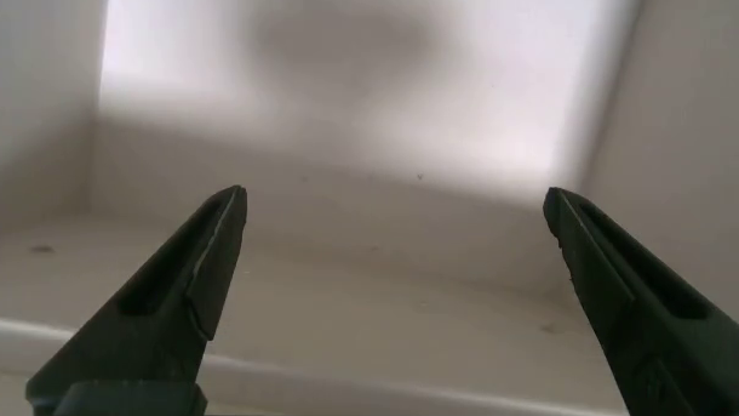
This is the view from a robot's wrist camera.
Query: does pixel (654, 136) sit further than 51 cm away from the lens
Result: No.
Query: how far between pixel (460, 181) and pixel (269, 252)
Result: 13.5 cm.
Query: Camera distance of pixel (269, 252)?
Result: 26.2 cm.
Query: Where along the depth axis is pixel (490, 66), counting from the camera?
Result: 25.3 cm.
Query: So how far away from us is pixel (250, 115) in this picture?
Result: 24.9 cm.
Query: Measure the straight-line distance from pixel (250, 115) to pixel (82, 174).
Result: 11.3 cm.
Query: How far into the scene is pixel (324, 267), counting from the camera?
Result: 25.9 cm.
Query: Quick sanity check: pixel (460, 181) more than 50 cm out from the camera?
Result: No.
